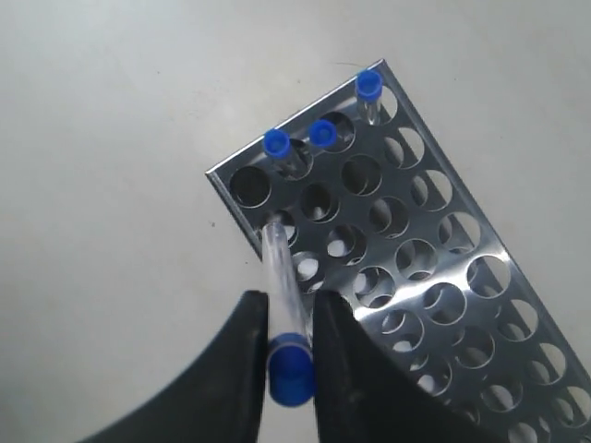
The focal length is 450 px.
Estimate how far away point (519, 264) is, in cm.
32.3
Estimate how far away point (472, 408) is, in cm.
23.3
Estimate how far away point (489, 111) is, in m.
0.325
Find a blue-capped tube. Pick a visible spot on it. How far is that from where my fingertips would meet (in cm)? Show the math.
Where the fingertips would meet: at (292, 323), depth ≈ 12.0 cm
Blue-capped tube: at (367, 82), depth ≈ 20.1 cm
Forward = object depth - fingertip depth = 20.1 - 12.0 = 8.1 cm
Right of the fingertips ≈ 3.3 cm
Down from the fingertips ≈ -8.5 cm
Straight-line distance = sqrt(forward^2 + right^2 + down^2) = sqrt(8.1^2 + 3.3^2 + (-8.5)^2) = 12.2 cm
